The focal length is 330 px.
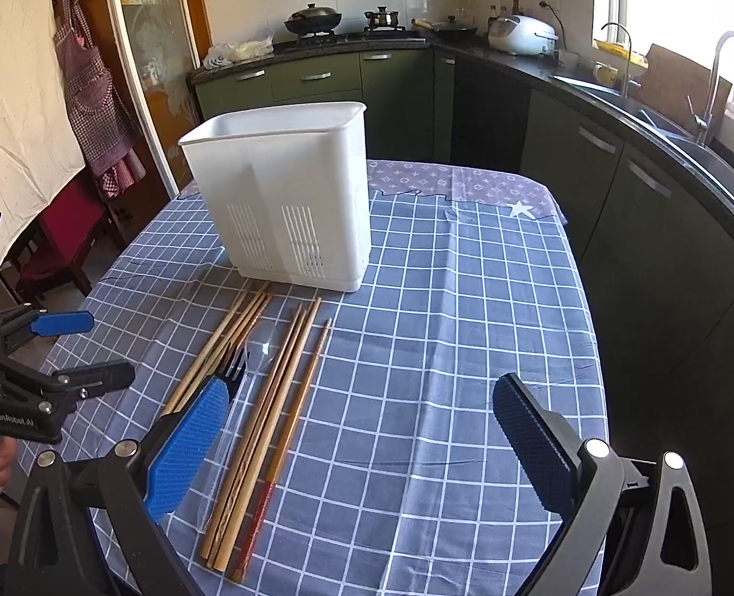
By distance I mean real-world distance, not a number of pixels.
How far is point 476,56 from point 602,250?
0.888 meters

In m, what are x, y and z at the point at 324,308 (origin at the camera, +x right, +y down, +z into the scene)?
(-0.038, 0.010, 0.289)

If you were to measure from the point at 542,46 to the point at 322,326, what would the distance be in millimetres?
1595

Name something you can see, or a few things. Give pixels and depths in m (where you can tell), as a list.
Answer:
- clear plastic spoon [261, 352]
- red chair [68, 227]
- black-handled fork [232, 370]: 0.249 m
- sink [669, 127]
- white slotted utensil holder [291, 196]: 0.222 m

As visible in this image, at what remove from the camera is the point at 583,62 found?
906 millimetres

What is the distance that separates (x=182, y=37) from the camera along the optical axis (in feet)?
3.569

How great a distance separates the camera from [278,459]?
202mm

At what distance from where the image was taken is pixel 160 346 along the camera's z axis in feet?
0.881

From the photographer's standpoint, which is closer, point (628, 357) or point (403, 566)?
point (403, 566)

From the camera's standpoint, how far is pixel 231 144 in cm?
19.5

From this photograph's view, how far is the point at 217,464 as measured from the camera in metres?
0.199

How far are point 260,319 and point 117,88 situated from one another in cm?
124.1

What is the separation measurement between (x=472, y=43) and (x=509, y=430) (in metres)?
1.872

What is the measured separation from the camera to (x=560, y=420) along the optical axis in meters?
0.079

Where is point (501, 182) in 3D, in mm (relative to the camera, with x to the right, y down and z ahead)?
(194, -164, 419)

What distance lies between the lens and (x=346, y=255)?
26.0 centimetres

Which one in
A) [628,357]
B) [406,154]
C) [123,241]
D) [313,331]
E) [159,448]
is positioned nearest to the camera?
[159,448]
